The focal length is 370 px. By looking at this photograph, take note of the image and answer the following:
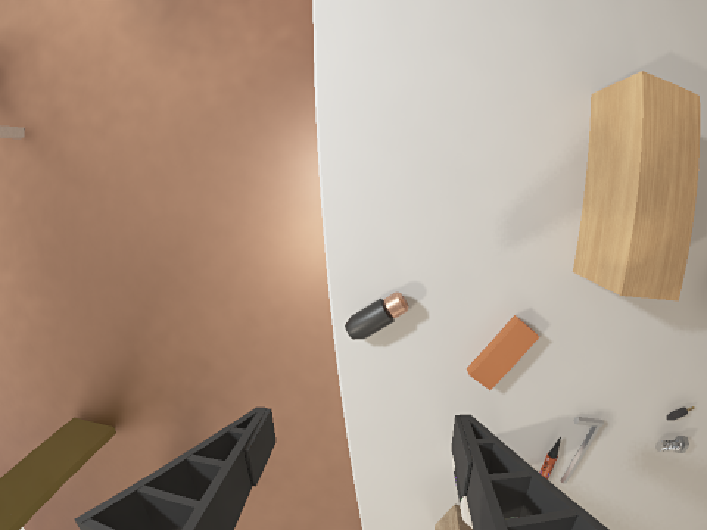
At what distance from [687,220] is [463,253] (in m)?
0.16

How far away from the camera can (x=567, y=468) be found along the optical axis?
268 millimetres

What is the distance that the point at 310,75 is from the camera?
111.3cm

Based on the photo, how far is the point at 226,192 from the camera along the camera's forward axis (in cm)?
122.1

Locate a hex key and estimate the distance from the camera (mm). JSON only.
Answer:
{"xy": [584, 445], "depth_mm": 260}

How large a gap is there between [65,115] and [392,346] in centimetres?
183.4

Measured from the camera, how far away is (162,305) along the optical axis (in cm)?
133.8

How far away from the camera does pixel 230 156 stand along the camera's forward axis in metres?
1.20

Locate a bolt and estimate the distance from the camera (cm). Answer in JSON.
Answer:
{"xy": [675, 445], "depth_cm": 24.2}

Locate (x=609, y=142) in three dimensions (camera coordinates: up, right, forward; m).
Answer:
(0.082, 0.165, 0.191)

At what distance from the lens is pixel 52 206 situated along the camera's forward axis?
1.33 meters

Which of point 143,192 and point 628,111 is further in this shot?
point 143,192

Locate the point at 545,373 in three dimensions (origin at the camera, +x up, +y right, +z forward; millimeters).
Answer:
(-87, 151, 256)

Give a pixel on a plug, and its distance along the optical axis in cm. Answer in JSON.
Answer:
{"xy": [376, 317], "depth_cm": 24.3}

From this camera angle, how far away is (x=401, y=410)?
27.5cm

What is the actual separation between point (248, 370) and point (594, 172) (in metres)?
1.35

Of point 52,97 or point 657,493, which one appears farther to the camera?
point 52,97

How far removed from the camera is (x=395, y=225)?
0.815 ft

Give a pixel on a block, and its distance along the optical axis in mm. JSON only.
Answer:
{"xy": [503, 352], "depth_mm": 245}

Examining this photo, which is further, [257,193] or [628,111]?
[257,193]

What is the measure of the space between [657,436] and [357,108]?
0.42 meters
